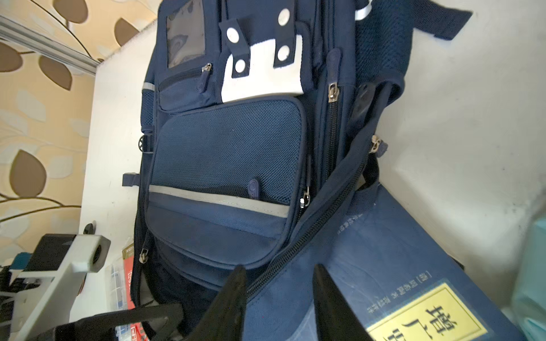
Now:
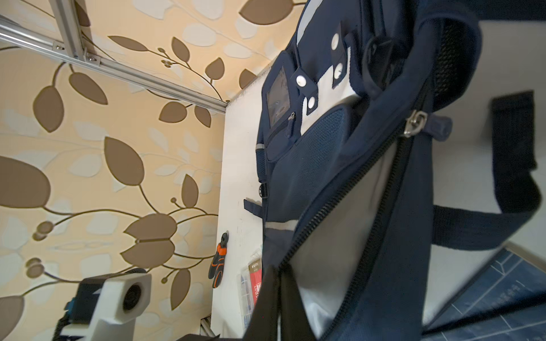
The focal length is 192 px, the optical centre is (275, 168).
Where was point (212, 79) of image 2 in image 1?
[68, 21]
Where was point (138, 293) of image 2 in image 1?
moved
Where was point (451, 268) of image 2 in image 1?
hidden
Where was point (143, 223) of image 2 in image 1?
out of view
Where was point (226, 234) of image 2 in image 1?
[91, 224]
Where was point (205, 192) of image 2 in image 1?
[59, 176]
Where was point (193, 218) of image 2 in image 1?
[35, 212]
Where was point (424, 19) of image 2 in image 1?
moved
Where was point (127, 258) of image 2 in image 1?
out of view
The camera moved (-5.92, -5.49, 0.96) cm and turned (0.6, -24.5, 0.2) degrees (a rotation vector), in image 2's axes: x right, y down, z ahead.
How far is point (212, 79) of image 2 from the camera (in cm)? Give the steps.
Match in image 1: (68, 21)
Lens distortion: small, but non-square pixels can throw off triangulation
Depth by eye ≈ 63.4 cm
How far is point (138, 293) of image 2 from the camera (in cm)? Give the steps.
Match in image 1: it moved, so can't triangulate
Depth by eye ≈ 20.3 cm
